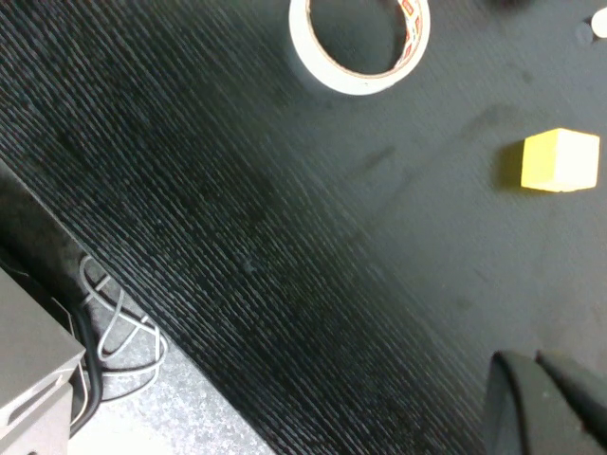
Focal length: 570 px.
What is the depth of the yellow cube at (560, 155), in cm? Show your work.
Actual size ≈ 4.8 cm
Opposite edges: (558, 191), (563, 128)
Size in pixels = √((563 - 558)² + (191 - 128)²) = 63 px
Distance = focal length · actual size / size in pixels = 570 · 4.8 / 63 = 43.4 cm
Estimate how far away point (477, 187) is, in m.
0.428
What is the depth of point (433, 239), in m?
0.415
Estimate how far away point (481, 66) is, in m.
0.433
